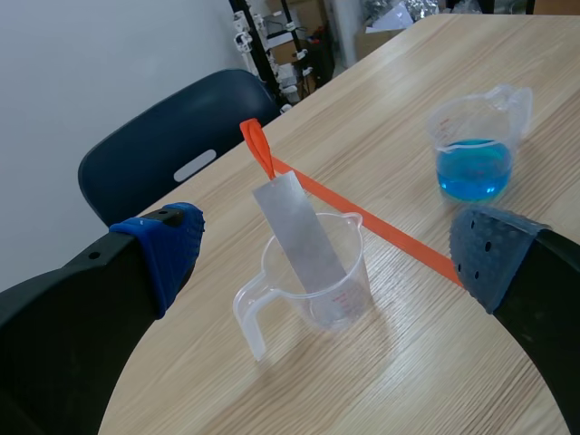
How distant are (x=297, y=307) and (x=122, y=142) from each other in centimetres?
58.5

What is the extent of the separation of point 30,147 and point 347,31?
2.076 m

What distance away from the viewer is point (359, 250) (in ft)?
1.008

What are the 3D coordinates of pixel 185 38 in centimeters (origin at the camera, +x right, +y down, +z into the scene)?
(-45.6, -78.5, 149.4)

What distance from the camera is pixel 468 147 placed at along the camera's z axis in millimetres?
340

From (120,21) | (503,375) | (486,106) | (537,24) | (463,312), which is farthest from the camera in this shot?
(120,21)

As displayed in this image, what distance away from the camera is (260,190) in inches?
13.02

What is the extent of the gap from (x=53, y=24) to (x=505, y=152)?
123.4 centimetres

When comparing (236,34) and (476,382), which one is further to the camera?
(236,34)

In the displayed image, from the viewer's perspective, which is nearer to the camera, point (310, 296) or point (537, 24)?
point (310, 296)

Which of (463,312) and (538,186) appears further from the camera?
(538,186)

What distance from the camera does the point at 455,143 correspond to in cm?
42.8

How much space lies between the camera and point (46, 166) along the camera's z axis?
101.4 centimetres

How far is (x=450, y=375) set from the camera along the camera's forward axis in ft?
0.943

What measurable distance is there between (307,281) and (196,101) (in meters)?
0.580

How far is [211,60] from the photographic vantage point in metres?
1.647

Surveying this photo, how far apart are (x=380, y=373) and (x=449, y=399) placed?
56 millimetres

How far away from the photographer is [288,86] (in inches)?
83.66

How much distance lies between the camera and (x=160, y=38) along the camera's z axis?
4.513ft

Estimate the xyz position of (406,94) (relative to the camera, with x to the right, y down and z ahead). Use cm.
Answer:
(19.2, -21.9, 60.0)

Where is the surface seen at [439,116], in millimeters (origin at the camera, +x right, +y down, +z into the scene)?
(164, -121, 398)

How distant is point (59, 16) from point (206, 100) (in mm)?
656

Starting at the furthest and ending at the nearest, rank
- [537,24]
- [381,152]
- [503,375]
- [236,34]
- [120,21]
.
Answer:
[236,34], [120,21], [537,24], [381,152], [503,375]
